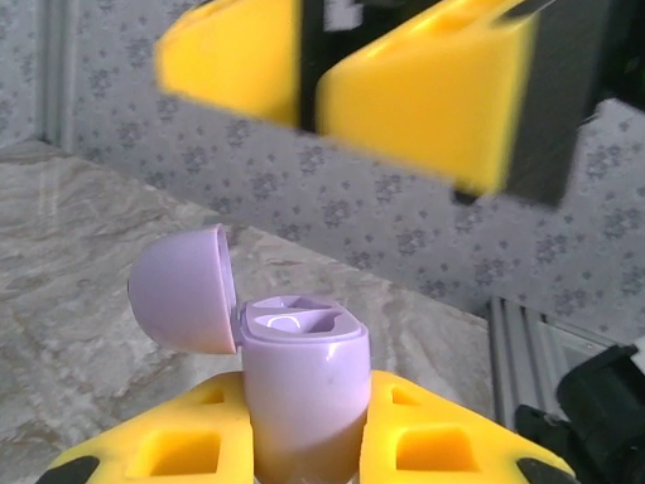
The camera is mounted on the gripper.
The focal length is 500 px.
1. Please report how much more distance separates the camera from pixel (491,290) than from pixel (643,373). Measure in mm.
~363 millimeters.
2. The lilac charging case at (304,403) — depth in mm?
~71 millimeters.
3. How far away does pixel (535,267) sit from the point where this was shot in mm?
~695 millimeters.
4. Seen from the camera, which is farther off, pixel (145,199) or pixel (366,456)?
Pixel (145,199).
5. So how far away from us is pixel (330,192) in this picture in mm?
~721 millimeters.
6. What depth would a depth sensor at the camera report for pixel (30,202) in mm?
~586 millimeters.
